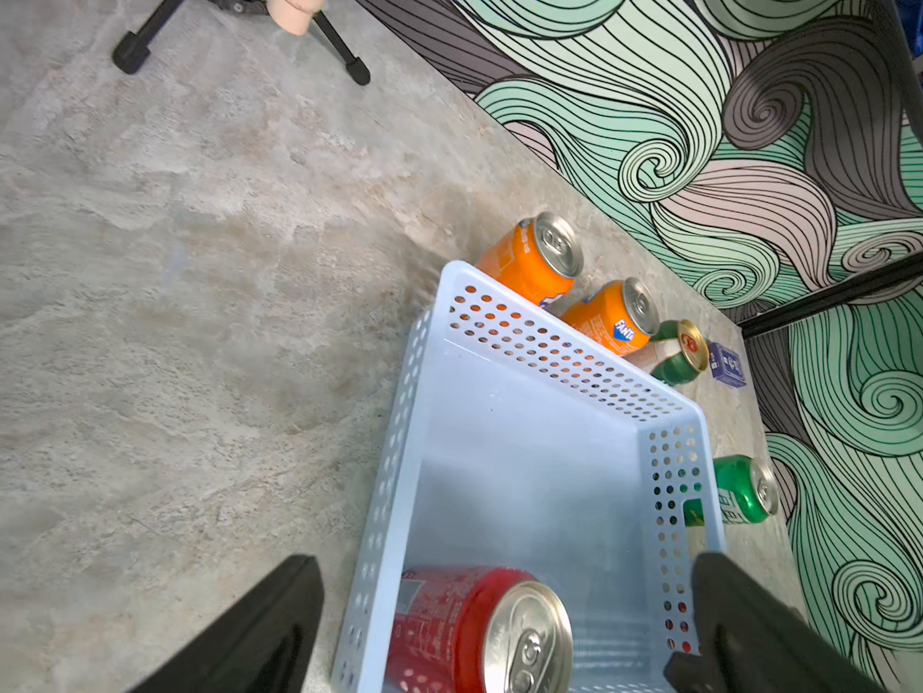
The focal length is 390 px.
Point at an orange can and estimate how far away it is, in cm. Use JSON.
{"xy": [533, 261], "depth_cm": 28.9}
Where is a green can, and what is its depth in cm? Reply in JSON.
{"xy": [671, 357], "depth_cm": 38.5}
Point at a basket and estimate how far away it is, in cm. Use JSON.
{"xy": [544, 451], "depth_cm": 37.3}
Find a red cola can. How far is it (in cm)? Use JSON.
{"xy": [479, 622], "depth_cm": 17.3}
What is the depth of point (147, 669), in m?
0.179
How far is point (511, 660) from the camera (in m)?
0.171
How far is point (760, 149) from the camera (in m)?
0.566
